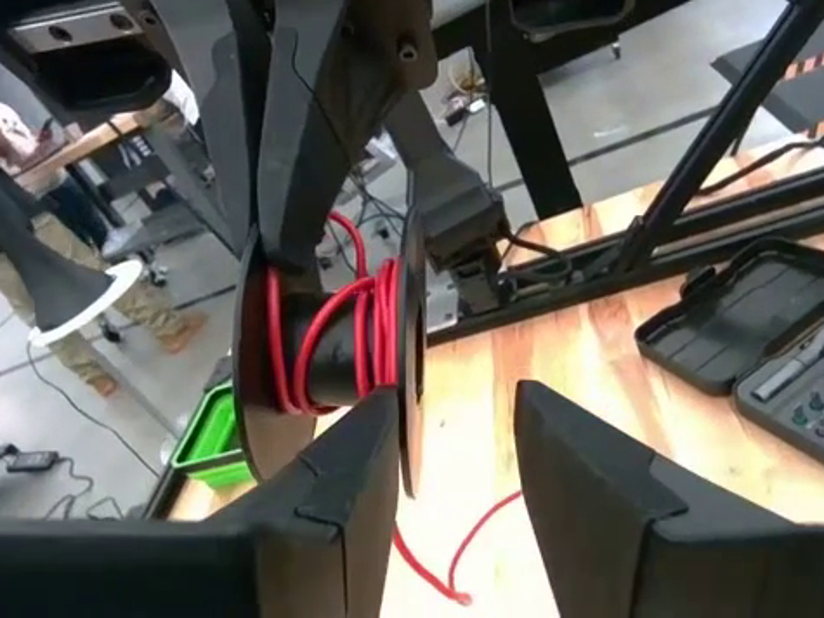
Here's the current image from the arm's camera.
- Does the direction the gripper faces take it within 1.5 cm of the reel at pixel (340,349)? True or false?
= False.
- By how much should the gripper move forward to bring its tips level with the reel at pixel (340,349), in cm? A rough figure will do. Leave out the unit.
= 2
